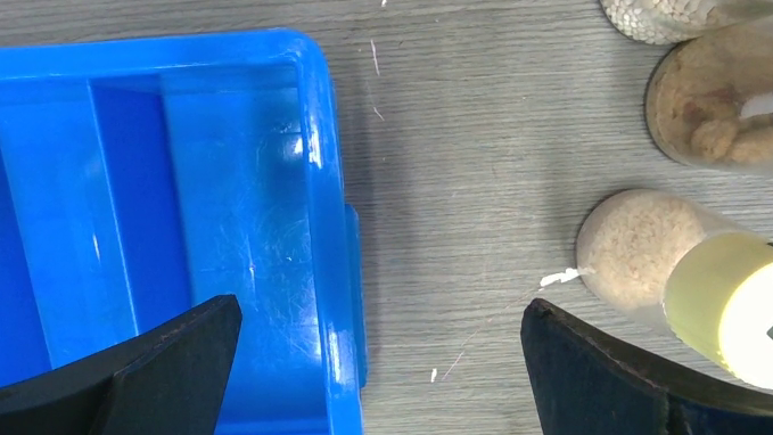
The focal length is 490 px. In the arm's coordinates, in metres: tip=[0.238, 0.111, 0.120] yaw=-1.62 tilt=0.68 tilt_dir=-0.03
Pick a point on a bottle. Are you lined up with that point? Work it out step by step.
Bottle: at (755, 300)
Where the gripper would land if it went straight down: (382, 242)
Offset right in the picture ≈ 0.119 m
Offset up in the picture ≈ 0.002 m
Picture right, in the arm's axes = (cos(yaw), sin(yaw)) = (cos(-1.62), sin(-1.62)) = (-0.049, -0.999)
Picture up, in the arm's axes = (-sin(yaw), cos(yaw)) = (0.999, -0.049)
Move = offset right · picture right + offset up · picture up = 0.119 · (-0.049, -0.999) + 0.002 · (0.999, -0.049) = (-0.004, -0.119) m
Target = tip + move = (0.238, 0.111) + (-0.004, -0.119) = (0.234, -0.008) m
Length of the move = √((-0.004)² + (-0.119)²) = 0.119 m
Lined up (within 0.02 m)? 0.119 ≥ 0.02, so no
